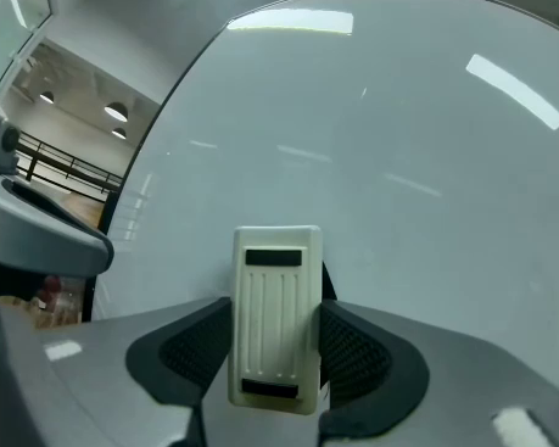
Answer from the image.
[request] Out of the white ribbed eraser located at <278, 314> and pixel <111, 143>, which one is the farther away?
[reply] Pixel <111, 143>.
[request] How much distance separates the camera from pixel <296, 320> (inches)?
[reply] ~3.7 in.
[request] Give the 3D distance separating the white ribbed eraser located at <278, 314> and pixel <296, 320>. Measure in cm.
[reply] ~1.0 cm.
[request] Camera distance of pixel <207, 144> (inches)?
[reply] ~8.5 in.
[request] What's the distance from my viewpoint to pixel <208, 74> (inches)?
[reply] ~11.2 in.
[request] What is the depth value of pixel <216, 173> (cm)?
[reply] ~19.5 cm.
